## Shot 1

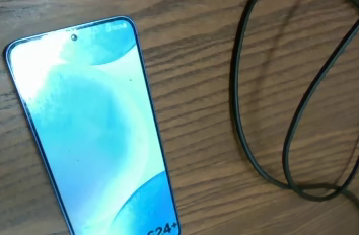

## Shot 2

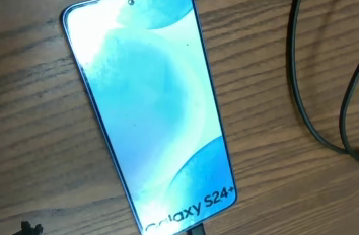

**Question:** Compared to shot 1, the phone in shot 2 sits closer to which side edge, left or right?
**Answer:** right

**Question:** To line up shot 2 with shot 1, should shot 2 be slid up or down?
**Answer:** down

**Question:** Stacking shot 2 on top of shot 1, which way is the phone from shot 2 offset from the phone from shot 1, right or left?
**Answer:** right

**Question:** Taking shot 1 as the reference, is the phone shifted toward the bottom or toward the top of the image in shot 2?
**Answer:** toward the top

